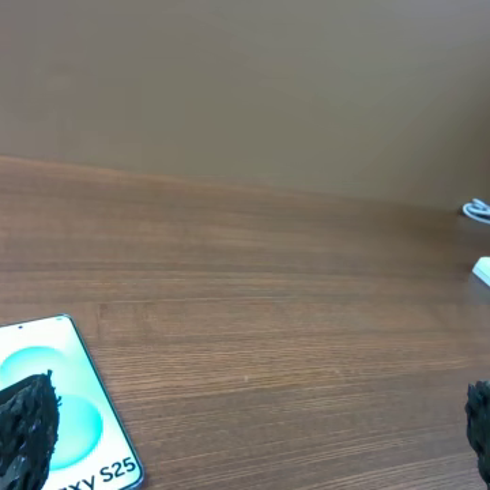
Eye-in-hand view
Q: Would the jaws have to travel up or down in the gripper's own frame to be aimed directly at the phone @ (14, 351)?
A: The gripper should go down.
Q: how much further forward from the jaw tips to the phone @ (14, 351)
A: I'd say 15.7 cm.
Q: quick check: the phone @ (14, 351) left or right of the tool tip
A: Looks like left.
